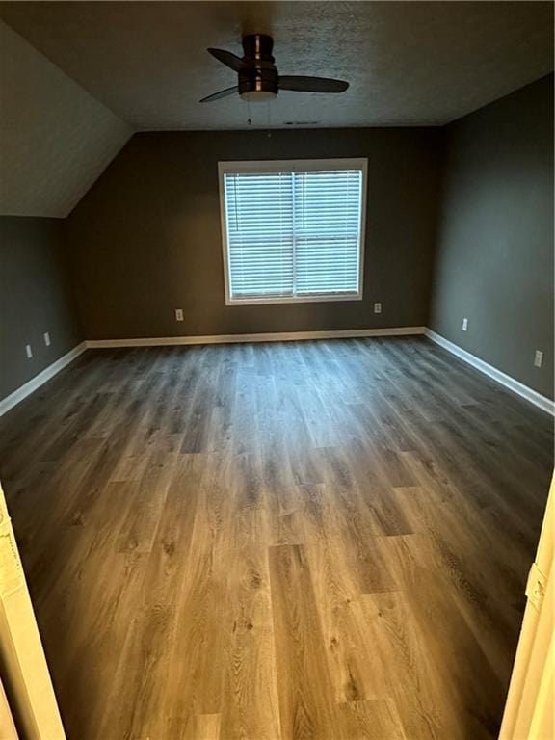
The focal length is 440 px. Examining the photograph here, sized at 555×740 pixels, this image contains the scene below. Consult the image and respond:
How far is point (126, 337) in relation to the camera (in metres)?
5.38

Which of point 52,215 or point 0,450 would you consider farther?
point 52,215

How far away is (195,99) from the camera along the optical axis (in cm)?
357

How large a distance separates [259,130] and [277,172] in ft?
1.53

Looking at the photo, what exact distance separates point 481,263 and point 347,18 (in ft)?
8.80

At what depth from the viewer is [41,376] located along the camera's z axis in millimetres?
4242

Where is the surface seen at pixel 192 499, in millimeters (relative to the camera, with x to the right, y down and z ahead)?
(-466, 708, 2385)

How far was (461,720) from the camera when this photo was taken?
1.29 m

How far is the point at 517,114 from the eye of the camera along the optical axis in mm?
3539

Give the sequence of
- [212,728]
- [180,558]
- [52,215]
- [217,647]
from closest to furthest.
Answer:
1. [212,728]
2. [217,647]
3. [180,558]
4. [52,215]

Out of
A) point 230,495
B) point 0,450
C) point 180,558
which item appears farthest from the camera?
point 0,450

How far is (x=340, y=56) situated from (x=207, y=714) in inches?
134

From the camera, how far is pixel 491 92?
3.60 m

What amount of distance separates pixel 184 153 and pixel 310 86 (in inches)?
107

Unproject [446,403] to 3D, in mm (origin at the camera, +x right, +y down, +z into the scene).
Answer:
(1384, 272, 3570)

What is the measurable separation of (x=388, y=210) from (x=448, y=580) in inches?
173

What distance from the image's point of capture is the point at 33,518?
2.24m

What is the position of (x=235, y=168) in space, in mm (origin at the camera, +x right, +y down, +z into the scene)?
(-471, -2270, 4906)

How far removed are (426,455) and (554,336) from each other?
149 cm

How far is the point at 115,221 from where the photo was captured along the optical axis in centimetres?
497

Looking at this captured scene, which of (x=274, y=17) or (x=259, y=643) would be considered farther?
(x=274, y=17)

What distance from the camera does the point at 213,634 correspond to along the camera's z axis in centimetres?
158

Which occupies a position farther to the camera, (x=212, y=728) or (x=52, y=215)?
(x=52, y=215)
